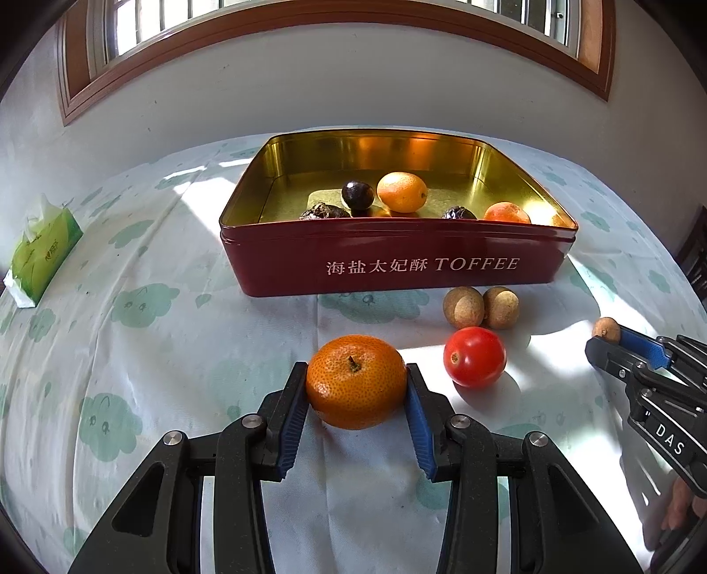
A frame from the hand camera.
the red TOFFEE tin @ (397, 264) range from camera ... 149 millimeters.
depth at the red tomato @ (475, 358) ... 110 millimeters.
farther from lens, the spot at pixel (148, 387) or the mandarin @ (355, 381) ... The spot at pixel (148, 387).
